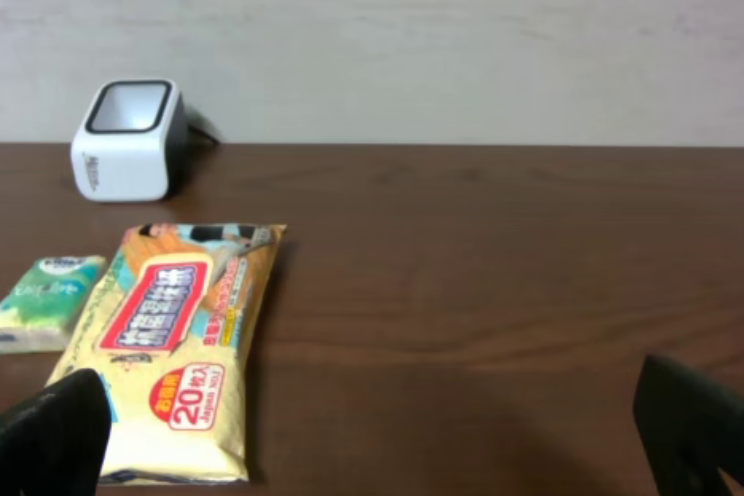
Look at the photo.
### What advance is still needed to bring the fingertips level with the white boxy scanner at (131, 139) (inches)?
15.2

### What advance is still needed to bring the fingertips level with the small green tissue pack at (45, 297) (inches)?
8.2

### What advance is still needed to bring the fingertips level with the yellow flat wipes packet at (184, 343) (inches)?
6.1

